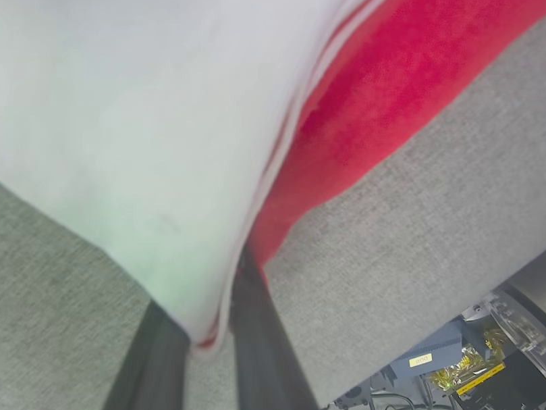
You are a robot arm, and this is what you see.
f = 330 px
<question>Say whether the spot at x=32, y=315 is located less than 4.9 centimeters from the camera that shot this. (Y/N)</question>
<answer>N.</answer>
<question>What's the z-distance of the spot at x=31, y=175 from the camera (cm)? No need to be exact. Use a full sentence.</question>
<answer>The spot at x=31, y=175 lies at roughly 8 centimeters from the camera.</answer>
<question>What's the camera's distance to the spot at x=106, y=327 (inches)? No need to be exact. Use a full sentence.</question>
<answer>From where the picture was taken, the spot at x=106, y=327 is about 4 inches away.</answer>
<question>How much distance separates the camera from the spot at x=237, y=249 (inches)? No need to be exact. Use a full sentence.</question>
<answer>From the viewpoint of this photo, the spot at x=237, y=249 is 4 inches away.</answer>
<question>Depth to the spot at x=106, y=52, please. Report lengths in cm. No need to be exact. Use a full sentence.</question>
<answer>The estimated depth of the spot at x=106, y=52 from the camera is 7 centimeters.</answer>
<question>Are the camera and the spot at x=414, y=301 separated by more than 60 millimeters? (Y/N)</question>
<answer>Y.</answer>
